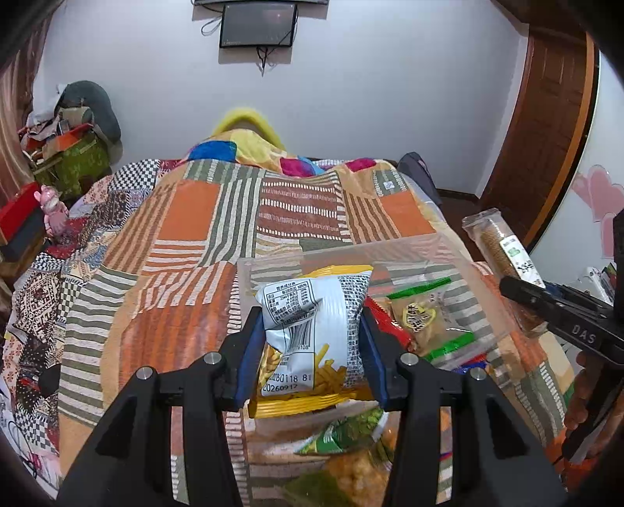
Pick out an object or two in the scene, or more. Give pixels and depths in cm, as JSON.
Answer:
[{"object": "patchwork quilt", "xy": [187, 249], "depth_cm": 41.7}]

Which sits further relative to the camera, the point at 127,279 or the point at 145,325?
the point at 127,279

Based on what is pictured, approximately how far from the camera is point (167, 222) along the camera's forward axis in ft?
1.460

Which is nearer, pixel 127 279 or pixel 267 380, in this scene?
pixel 267 380

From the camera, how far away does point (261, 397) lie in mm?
96

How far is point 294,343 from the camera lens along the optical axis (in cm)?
10.0

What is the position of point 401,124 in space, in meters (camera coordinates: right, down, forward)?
(0.609, -0.876, 1.408)

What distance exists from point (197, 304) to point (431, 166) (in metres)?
1.947

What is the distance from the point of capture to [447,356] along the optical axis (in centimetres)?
17.0

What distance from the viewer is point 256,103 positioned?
3.880 ft

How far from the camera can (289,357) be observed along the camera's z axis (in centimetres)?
9.7

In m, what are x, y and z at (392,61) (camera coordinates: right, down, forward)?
(0.496, -1.185, 1.078)

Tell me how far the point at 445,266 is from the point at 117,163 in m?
1.876

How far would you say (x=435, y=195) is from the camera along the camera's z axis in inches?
57.47

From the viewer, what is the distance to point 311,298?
10.5 cm

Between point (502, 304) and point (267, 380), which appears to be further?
point (502, 304)

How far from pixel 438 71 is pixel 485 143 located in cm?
83.3

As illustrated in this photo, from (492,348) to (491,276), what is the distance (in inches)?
5.52
